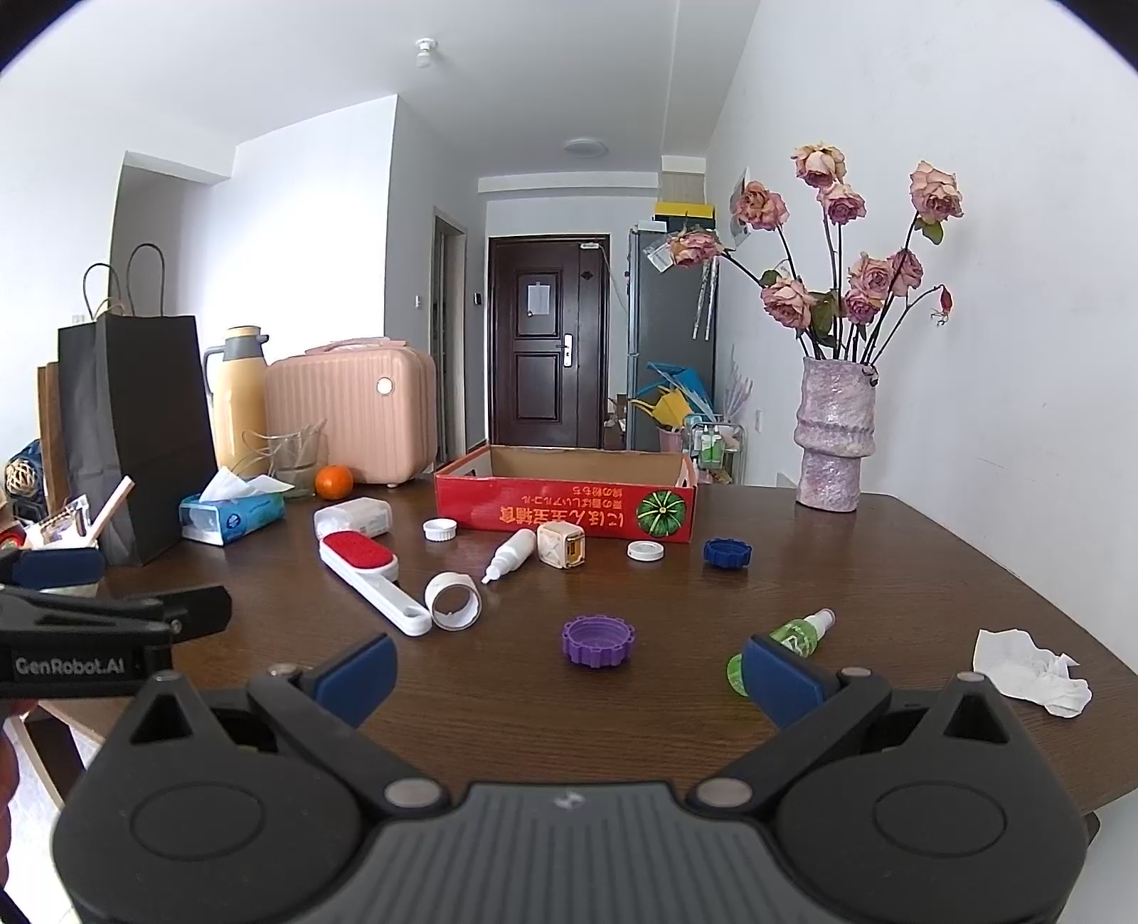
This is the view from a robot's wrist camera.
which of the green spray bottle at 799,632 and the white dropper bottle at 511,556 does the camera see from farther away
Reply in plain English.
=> From the camera's viewpoint, the farther of the green spray bottle at 799,632 and the white dropper bottle at 511,556 is the white dropper bottle.
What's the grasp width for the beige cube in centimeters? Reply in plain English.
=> The estimated width of the beige cube is 5.1 cm.
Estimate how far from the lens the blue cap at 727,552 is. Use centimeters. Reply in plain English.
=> The z-distance from the camera to the blue cap at 727,552 is 55.8 cm.
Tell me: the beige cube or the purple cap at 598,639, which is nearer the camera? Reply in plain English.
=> Of the beige cube and the purple cap at 598,639, nearest the camera position is the purple cap.
